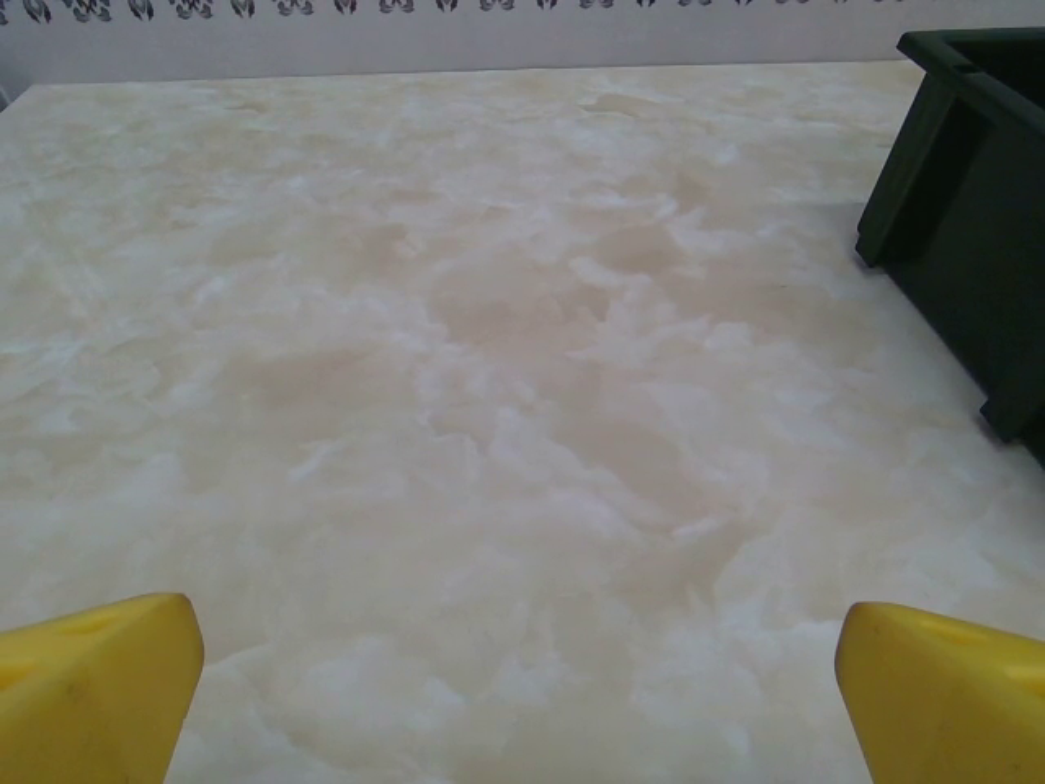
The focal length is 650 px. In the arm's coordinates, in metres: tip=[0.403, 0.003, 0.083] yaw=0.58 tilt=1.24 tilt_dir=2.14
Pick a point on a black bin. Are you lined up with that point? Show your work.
Black bin: pixel (952, 221)
Going straight down, the gripper lands at: (510, 768)
Error right in the picture ~ 0.153 m
Error up in the picture ~ 0.160 m
Picture right, in the arm's axes = (cos(yaw), sin(yaw)) = (cos(0.58), sin(0.58)) = (0.836, 0.548)
Picture up, in the arm's axes = (-sin(yaw), cos(yaw)) = (-0.548, 0.836)
Move = error right * picture right + error up * picture up = 0.153 * (0.836, 0.548) + 0.160 * (-0.548, 0.836) = (0.040, 0.218) m
New position = tip + move = (0.403, 0.003) + (0.040, 0.218) = (0.443, 0.221) m
Distance to move = sqrt(0.040**2 + 0.218**2) = 0.222 m
Lined up (within 0.02 m)? 0.222 >= 0.02, so no
